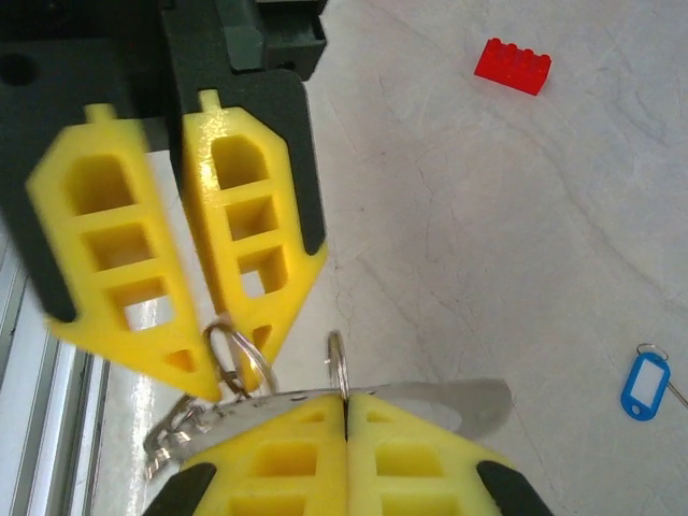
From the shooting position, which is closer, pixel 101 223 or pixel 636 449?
pixel 101 223

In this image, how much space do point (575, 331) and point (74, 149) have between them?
0.315 metres

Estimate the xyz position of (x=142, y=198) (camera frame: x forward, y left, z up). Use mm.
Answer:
(81, 38, 12)

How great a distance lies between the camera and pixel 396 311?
29.3 cm

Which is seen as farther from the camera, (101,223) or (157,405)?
(157,405)

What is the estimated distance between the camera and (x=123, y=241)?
0.278 ft

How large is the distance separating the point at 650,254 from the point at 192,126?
36.8 centimetres

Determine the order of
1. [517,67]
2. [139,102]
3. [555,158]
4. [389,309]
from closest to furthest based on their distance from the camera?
1. [139,102]
2. [389,309]
3. [555,158]
4. [517,67]

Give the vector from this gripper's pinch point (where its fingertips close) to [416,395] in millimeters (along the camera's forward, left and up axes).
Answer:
(176, -48, -51)

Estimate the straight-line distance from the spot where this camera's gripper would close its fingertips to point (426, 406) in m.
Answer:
0.190

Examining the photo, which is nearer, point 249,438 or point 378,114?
point 249,438

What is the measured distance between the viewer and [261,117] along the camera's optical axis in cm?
9.0

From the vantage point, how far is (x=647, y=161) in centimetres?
37.3

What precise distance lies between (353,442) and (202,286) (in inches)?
9.50

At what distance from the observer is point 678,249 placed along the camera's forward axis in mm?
332

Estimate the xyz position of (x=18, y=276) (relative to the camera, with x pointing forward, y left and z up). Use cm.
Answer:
(28.8, 22.0, -1.2)

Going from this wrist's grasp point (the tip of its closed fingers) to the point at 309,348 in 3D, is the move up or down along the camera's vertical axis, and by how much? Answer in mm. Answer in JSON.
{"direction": "down", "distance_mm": 24}

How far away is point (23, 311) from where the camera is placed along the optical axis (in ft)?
0.909

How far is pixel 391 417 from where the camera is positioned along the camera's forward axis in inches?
3.10

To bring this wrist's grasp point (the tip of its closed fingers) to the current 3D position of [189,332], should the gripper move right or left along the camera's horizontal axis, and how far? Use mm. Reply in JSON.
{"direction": "left", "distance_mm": 33}

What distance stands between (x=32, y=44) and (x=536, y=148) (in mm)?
379

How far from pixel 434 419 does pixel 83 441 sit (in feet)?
0.693

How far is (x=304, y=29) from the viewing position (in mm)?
116

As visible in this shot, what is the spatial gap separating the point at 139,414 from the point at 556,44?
0.509 metres

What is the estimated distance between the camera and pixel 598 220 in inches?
13.38

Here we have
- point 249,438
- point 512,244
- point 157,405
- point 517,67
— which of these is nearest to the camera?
point 249,438

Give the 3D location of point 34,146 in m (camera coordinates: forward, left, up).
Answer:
(0.074, 0.054, 0.020)
